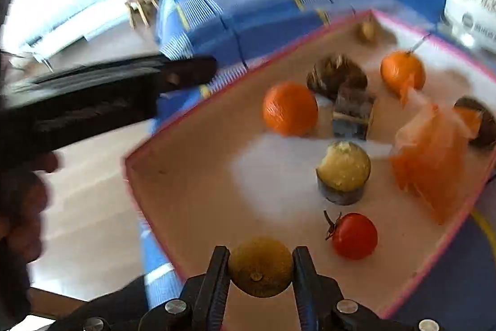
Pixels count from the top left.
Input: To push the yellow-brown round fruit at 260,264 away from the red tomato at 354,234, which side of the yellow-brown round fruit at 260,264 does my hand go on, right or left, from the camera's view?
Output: right
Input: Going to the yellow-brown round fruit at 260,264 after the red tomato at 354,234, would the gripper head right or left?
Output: left
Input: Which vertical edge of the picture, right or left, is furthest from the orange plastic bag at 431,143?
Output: left
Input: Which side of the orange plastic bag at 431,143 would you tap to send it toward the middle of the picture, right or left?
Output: right
